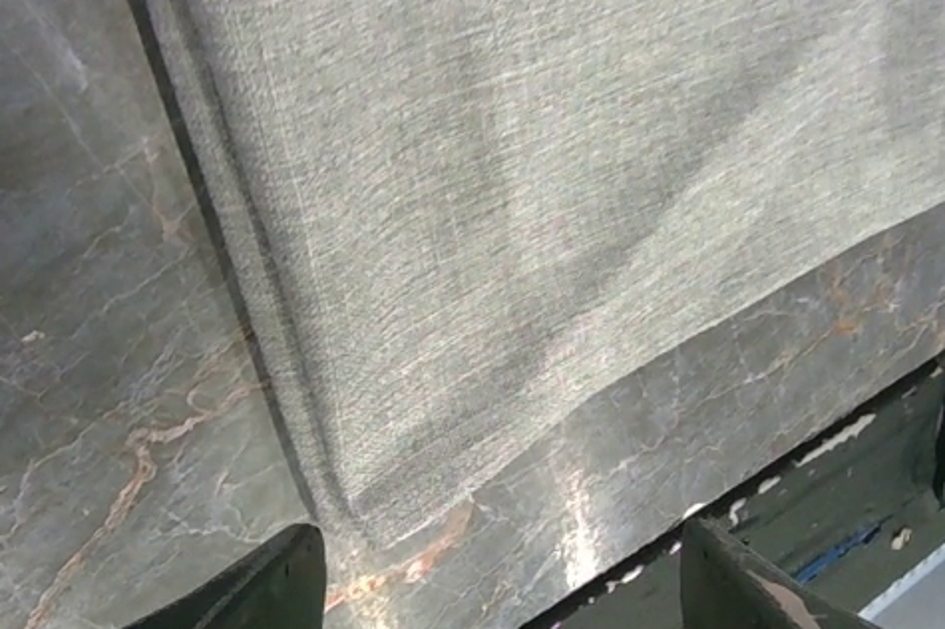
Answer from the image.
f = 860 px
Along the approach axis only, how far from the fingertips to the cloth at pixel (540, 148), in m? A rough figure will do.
Around 0.10 m to go.
